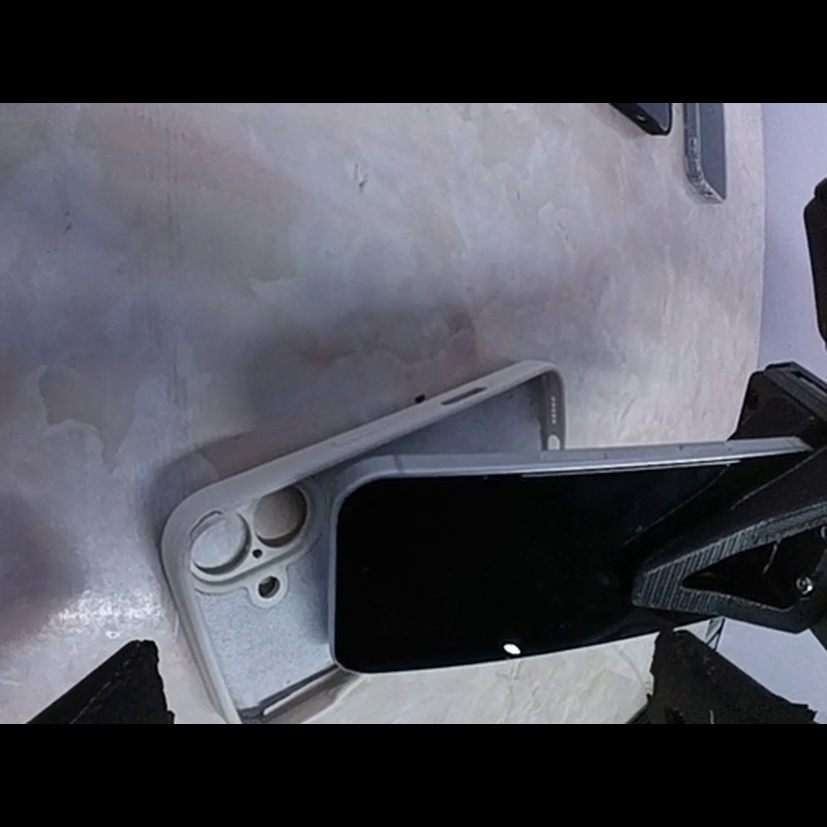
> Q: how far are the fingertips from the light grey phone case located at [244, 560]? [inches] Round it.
2 inches
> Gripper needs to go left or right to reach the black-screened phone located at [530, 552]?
right
